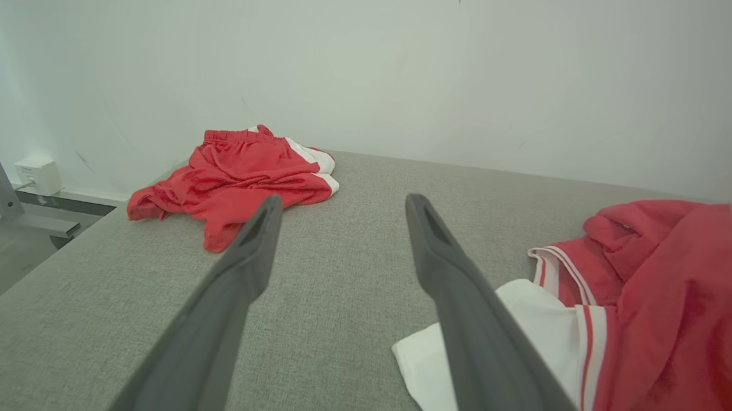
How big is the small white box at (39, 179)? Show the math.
True size ≈ 10.3 cm
Edge pixels: (32, 157), (45, 195)
Size in the image = √((45 − 32)² + (195 − 157)²) = 40 px
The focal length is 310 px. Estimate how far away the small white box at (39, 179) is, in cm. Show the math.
Distance from the camera = focal length × true size / size in the image = 310 × 10.3 / 40 = 79.8 cm
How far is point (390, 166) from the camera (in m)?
0.45
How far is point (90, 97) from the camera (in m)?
0.68
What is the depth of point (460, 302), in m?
0.07
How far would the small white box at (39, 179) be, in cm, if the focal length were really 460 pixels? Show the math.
Distance from the camera = focal length × true size / size in the image = 460 × 10.3 / 40 = 118.5 cm
